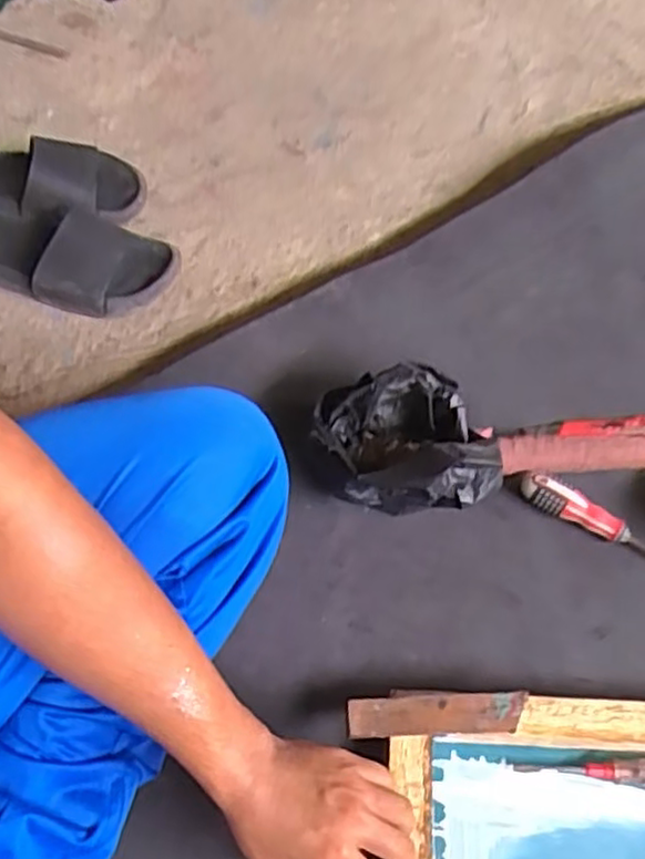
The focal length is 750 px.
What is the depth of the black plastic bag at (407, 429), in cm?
70.4
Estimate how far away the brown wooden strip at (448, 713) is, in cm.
61.9
